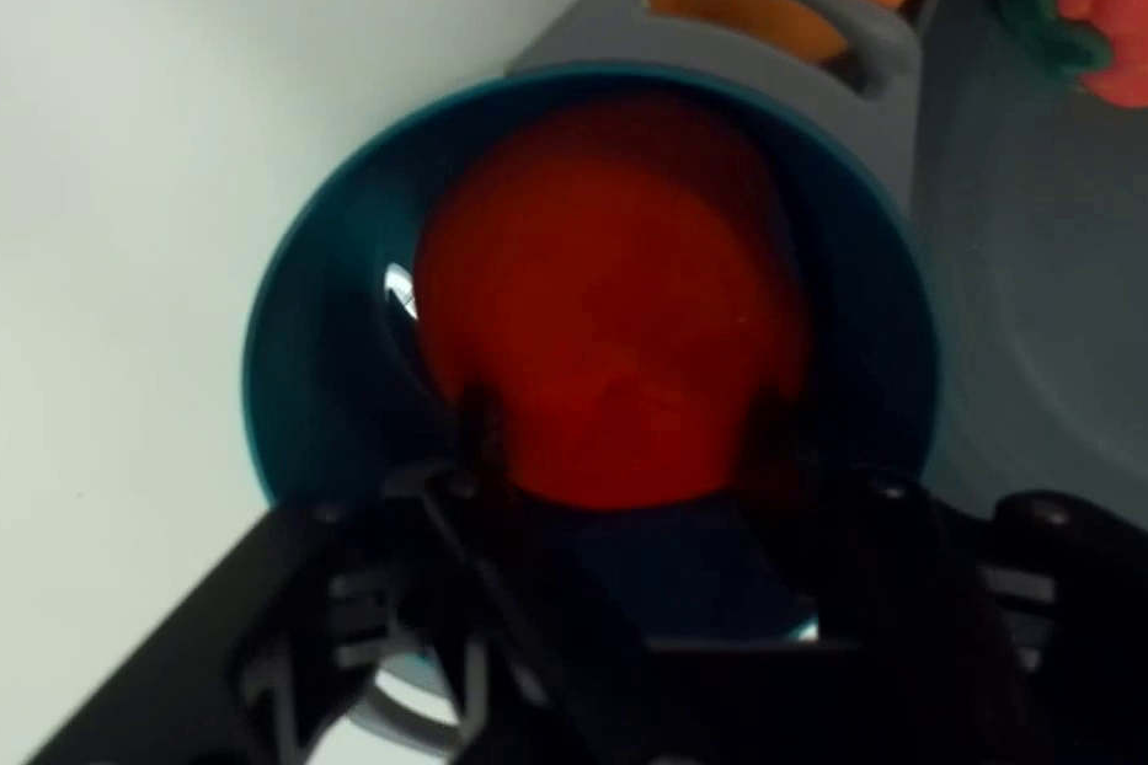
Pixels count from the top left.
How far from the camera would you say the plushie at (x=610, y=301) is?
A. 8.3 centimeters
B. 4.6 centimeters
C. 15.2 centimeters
C. 15.2 centimeters
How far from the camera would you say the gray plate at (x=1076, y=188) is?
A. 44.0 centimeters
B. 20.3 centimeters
B. 20.3 centimeters
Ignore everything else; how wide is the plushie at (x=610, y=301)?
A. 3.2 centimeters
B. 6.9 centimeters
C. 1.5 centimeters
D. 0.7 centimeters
B. 6.9 centimeters
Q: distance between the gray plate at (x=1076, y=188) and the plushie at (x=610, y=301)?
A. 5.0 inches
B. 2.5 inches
A. 5.0 inches
